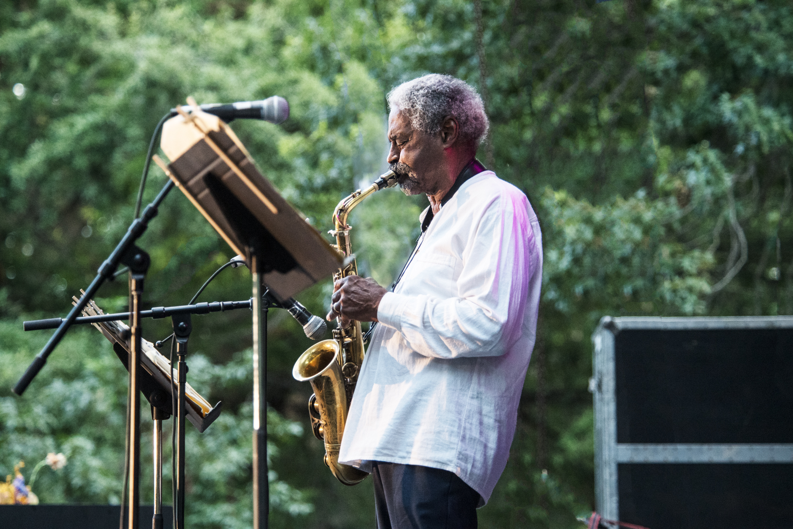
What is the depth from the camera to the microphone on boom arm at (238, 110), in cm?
727.7
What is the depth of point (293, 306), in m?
7.745
